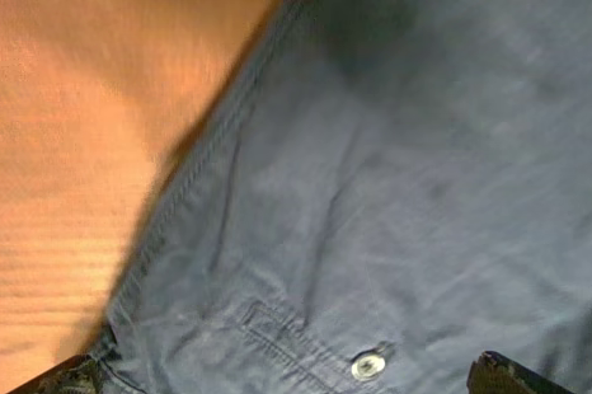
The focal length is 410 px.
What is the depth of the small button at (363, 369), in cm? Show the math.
Physical span ≈ 1.9 cm
Opposite edges: (355, 378), (379, 355)
Apparent span = √((379 - 355)² + (378 - 355)²) = 33 px
Depth = focal length · physical span / apparent span = 410 · 1.9 / 33 = 23.6 cm
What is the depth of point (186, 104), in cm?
17.0
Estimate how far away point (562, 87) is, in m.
0.186
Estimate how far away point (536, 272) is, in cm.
21.9
